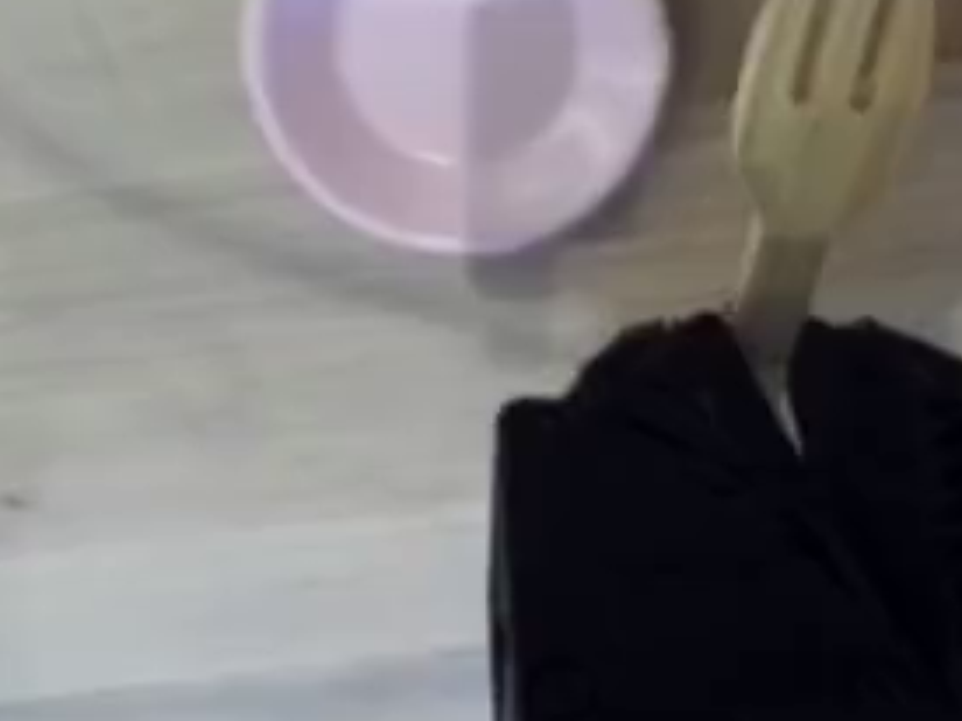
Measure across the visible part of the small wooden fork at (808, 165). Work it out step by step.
Physical size ≈ 2.3 cm
Opposite edges: (733, 133), (871, 192)
Size in the image = √((871 - 733)² + (192 - 133)²) = 150 px
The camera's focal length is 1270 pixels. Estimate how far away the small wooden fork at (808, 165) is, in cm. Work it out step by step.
Distance from the camera = focal length × physical size / size in the image = 1270 × 2.3 / 150 = 19.5 cm
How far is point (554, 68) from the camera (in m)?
0.24
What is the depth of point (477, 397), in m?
0.29
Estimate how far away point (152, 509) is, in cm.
30.8
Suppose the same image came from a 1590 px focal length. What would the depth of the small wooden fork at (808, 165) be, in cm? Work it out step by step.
Distance from the camera = focal length × physical size / size in the image = 1590 × 2.3 / 150 = 24.4 cm
